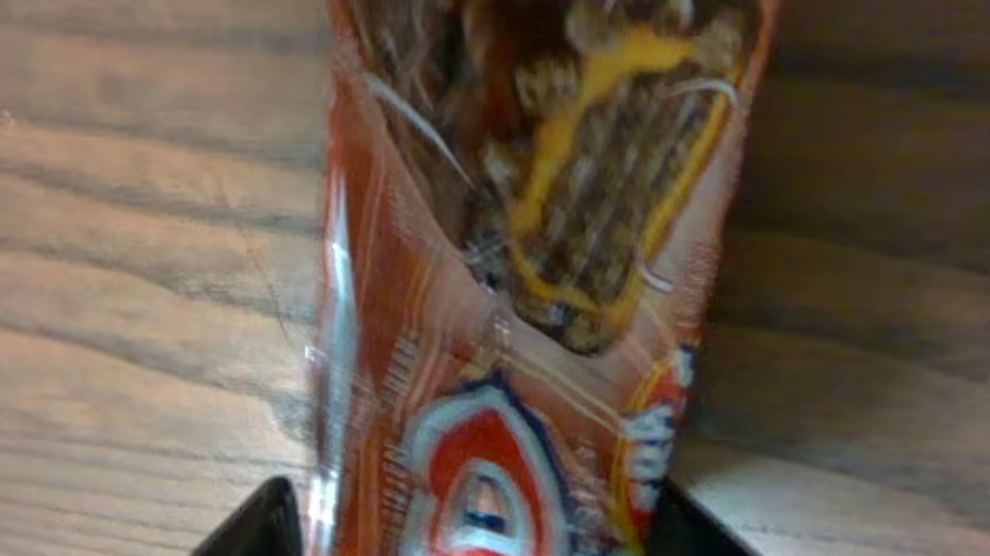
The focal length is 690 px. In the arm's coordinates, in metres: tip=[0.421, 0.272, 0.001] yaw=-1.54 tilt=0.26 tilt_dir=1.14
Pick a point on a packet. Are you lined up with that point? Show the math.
Packet: at (555, 24)
Where the gripper would land: (441, 528)
Error right in the picture ~ 0.013 m
Error up in the picture ~ 0.066 m
Picture right, in the arm's axes = (cos(yaw), sin(yaw)) = (cos(-1.54), sin(-1.54)) = (0.031, -1.000)
Picture up, in the arm's axes = (-sin(yaw), cos(yaw)) = (1.000, 0.031)
Move = error right * picture right + error up * picture up = 0.013 * (0.031, -1.000) + 0.066 * (1.000, 0.031) = (0.066, -0.011) m
Target = tip + move = (0.421, 0.272) + (0.066, -0.011) = (0.487, 0.261) m
Distance to move = sqrt(0.066**2 + (-0.011)**2) = 0.067 m
Lined up (within 0.02 m)? 0.067 >= 0.02, so no
